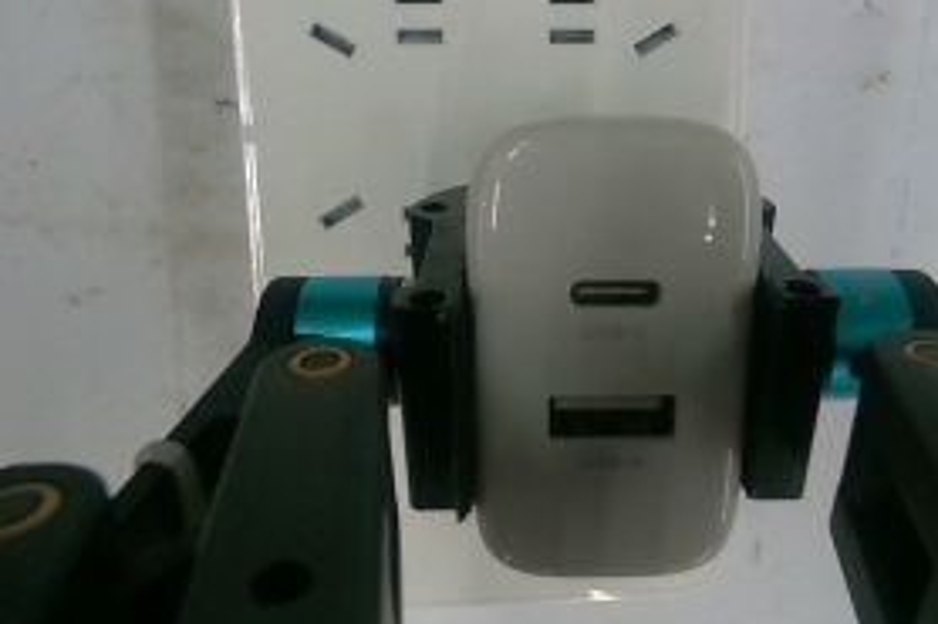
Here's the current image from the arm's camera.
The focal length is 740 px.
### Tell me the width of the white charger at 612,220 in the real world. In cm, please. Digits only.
2.8

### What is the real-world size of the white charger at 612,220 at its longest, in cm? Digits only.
4.9

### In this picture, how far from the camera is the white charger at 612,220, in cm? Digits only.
7.2

